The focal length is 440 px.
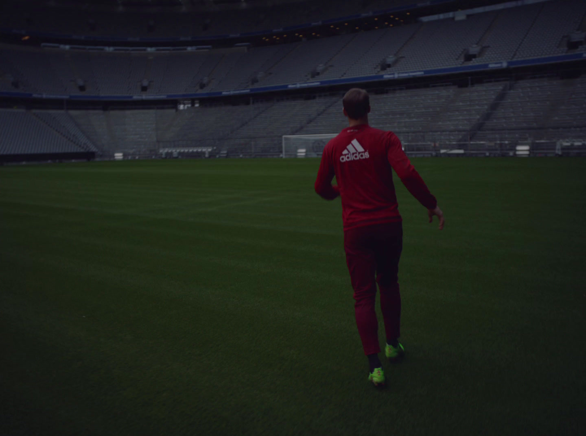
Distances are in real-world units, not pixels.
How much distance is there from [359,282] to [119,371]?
1.87 meters

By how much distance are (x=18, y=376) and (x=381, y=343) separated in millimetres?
2733

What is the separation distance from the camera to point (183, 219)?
30.7 feet

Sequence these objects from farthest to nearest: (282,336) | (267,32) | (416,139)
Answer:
(267,32) > (416,139) > (282,336)

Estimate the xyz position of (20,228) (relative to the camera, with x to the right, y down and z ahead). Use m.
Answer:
(-5.49, 0.21, 8.83)

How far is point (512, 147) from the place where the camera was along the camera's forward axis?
1148 inches

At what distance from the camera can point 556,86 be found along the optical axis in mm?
34531

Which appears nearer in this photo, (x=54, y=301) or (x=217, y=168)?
(x=54, y=301)

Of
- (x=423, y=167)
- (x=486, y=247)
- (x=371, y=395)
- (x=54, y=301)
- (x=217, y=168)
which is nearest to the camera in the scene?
(x=371, y=395)

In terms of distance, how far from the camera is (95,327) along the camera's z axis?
3990 millimetres

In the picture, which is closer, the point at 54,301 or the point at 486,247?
the point at 54,301

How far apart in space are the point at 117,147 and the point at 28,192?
38.6 metres

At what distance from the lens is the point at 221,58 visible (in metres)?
58.8

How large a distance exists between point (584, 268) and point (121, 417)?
17.5 feet

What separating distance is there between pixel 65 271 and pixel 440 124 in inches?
1345

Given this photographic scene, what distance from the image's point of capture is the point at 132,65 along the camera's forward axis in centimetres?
5834

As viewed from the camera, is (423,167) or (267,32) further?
(267,32)

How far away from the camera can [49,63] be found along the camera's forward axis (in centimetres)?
5353

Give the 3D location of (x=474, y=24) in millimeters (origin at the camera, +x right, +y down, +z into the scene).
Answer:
(18003, -19212, 43375)

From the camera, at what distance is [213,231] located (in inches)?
319

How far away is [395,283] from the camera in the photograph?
322cm

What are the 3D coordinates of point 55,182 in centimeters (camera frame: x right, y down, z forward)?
(-1041, -158, 1916)

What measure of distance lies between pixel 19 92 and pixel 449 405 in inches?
2168
